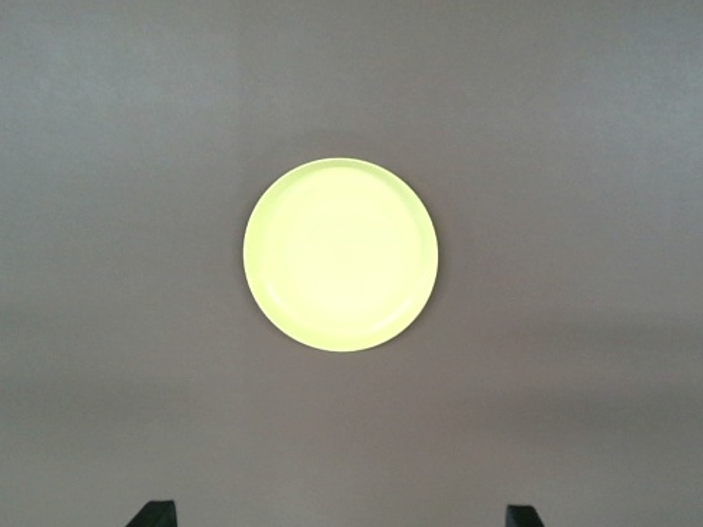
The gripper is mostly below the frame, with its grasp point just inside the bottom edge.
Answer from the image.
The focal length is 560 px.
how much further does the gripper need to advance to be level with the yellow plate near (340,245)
39.2 cm
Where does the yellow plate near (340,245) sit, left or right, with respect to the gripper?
Left
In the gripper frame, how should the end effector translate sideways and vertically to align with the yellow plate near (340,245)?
Left: 2.8 cm and up: 8.4 cm
